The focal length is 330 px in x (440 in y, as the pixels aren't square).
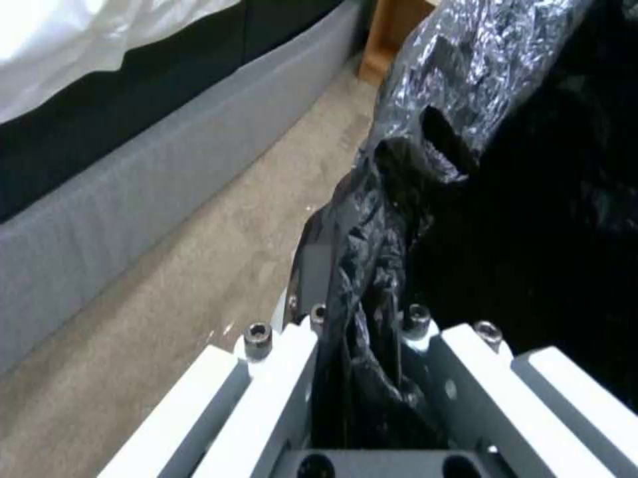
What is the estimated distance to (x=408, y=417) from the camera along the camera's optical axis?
88 millimetres

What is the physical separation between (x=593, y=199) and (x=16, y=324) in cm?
58.9

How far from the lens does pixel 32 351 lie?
0.447 metres

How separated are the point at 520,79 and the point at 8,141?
428 millimetres

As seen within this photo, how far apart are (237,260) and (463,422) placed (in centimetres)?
58.5

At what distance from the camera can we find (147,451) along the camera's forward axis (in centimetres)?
6.1

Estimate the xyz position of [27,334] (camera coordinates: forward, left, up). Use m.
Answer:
(0.422, 0.384, -0.095)

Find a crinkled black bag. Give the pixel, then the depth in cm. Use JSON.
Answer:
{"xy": [425, 133], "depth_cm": 11.0}

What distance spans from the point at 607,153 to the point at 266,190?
65.0cm

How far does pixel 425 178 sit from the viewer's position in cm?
10.7

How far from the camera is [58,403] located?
0.427 metres

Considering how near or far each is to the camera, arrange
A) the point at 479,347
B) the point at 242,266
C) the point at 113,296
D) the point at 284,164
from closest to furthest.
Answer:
1. the point at 479,347
2. the point at 113,296
3. the point at 242,266
4. the point at 284,164

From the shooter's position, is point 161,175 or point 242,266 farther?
point 242,266

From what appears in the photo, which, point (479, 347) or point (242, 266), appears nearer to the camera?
point (479, 347)

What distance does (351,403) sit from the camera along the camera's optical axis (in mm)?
91

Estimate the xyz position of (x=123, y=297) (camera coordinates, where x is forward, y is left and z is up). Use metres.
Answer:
(0.528, 0.321, -0.073)

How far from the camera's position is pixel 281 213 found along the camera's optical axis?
736mm

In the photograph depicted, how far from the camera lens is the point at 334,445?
0.095 meters
